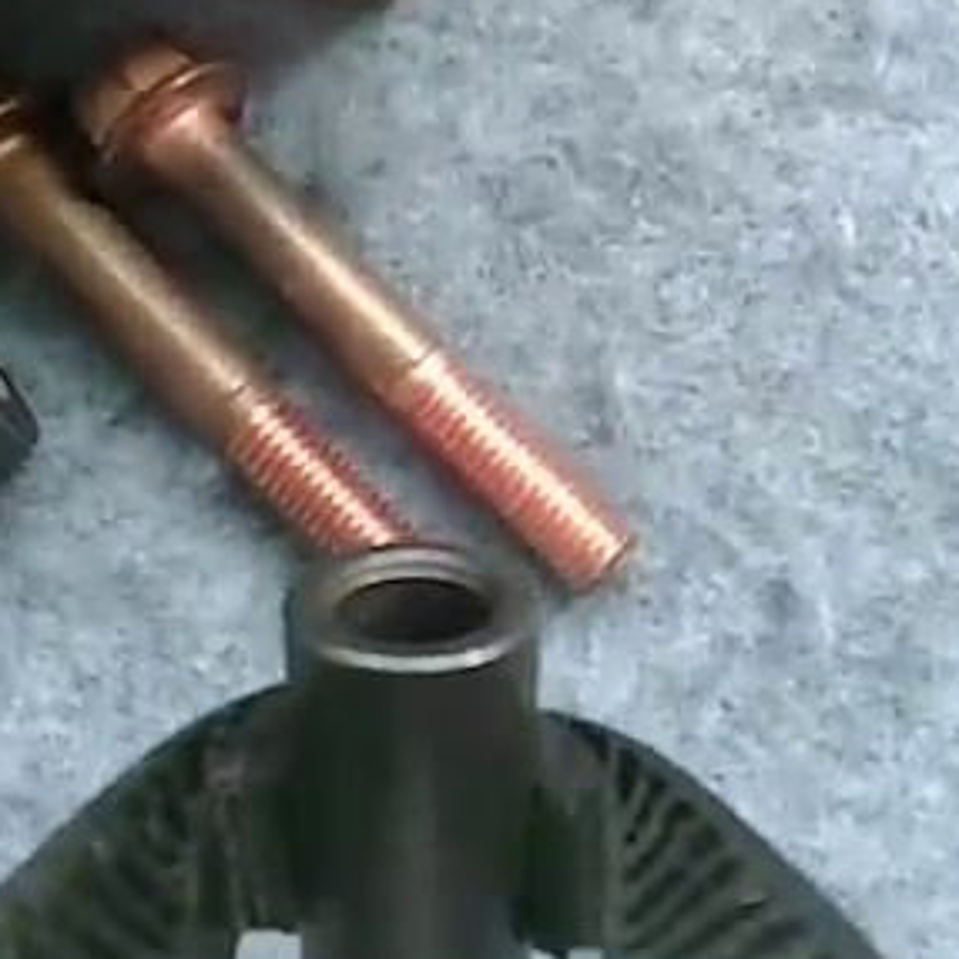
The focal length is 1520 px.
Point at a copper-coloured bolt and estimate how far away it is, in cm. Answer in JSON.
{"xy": [152, 112], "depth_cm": 15.7}
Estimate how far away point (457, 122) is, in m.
0.170
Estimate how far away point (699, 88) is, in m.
0.170
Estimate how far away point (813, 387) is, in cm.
16.4
